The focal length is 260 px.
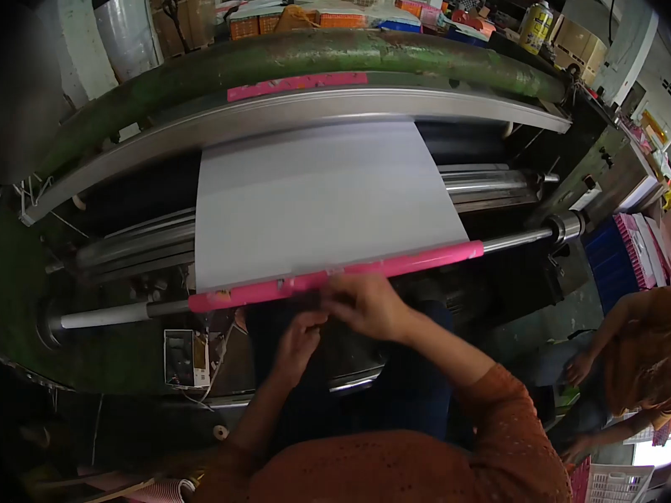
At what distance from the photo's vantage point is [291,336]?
37.4 centimetres

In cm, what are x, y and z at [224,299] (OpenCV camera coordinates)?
(-15.6, 6.6, 33.5)

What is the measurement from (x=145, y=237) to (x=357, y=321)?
0.43 m

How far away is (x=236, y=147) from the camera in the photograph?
0.47 meters

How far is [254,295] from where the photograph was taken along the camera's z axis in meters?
0.34

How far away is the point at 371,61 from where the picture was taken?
0.28 metres

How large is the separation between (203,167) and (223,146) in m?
0.07

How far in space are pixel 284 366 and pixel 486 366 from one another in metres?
0.28

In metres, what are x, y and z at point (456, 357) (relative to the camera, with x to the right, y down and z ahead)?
(0.148, 0.130, 0.273)

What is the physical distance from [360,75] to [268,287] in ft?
2.56

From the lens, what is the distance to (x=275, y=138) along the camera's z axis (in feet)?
1.58

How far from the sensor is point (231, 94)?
67.4cm

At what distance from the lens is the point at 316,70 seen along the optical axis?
0.29 metres

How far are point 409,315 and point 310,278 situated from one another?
0.455 ft

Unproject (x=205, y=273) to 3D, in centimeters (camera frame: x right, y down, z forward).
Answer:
(-20.7, 3.4, 37.0)

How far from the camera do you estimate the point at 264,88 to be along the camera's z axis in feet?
2.27

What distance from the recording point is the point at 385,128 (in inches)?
19.84
